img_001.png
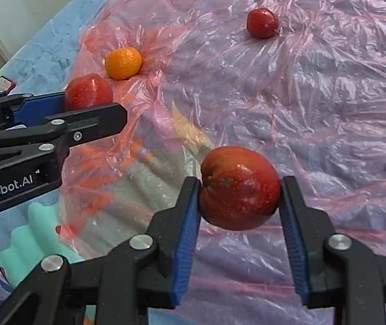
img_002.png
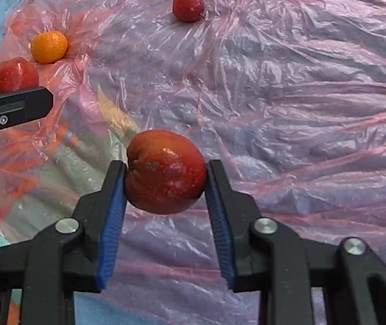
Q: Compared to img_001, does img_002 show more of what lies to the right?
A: yes
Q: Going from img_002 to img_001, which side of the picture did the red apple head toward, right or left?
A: right
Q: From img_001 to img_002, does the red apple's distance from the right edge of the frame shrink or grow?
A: grow
